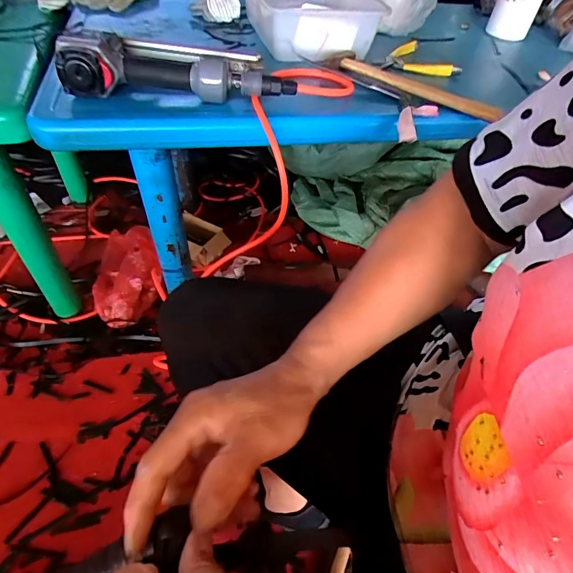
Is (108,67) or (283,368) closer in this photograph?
(283,368)

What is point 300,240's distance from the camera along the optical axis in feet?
3.632

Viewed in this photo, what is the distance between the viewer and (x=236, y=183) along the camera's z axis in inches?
50.07

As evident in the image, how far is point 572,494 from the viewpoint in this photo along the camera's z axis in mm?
136

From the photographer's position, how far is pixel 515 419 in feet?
0.553

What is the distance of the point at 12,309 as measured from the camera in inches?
33.06

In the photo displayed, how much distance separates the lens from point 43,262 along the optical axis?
2.497 ft

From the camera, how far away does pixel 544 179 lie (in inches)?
8.60

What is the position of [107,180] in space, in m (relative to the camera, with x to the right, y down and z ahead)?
(-0.530, -0.315, 1.154)

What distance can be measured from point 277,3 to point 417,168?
561 mm

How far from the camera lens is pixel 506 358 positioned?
0.581 ft

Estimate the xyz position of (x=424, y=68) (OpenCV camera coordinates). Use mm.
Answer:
(233, -368, 658)

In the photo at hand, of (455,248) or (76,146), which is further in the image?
(76,146)

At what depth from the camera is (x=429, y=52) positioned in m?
0.738

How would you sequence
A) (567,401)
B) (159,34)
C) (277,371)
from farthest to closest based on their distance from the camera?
(159,34)
(277,371)
(567,401)

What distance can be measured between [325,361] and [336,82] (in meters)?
0.517

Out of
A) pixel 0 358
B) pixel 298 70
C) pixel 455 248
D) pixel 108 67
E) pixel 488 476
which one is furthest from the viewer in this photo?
pixel 0 358

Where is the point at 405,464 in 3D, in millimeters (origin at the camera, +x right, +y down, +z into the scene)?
(78, 116, 255)

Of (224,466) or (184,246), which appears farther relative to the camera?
(184,246)

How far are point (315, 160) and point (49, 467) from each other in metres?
0.918

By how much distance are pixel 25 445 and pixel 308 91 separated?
29.55 inches

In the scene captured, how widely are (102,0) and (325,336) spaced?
86.6cm

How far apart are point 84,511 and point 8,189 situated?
53.6cm
